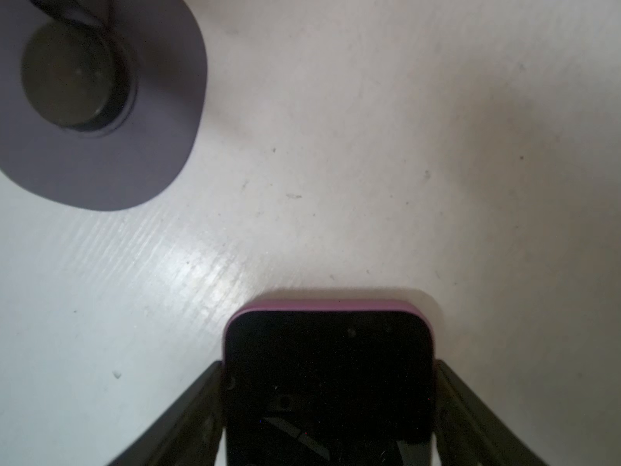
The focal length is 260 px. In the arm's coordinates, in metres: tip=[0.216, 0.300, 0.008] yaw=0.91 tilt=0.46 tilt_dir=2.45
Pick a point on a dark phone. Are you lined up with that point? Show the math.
Dark phone: pixel (326, 322)
Where the gripper would land: (325, 378)
Gap right in the picture ≈ 0.001 m
Gap up in the picture ≈ 0.022 m
Picture right, in the arm's axes = (cos(yaw), sin(yaw)) = (cos(0.91), sin(0.91)) = (0.614, 0.790)
Picture up, in the arm's axes = (-sin(yaw), cos(yaw)) = (-0.790, 0.614)
Move = gap right × picture right + gap up × picture up = 0.001 × (0.614, 0.790) + 0.022 × (-0.790, 0.614) = (-0.017, 0.014) m
Goal = tip + move = (0.216, 0.300) + (-0.017, 0.014) = (0.199, 0.314) m
Length of the move = √((-0.017)² + 0.014²) = 0.022 m
Lined up (within 0.02 m)? 0.022 ≥ 0.02, so no
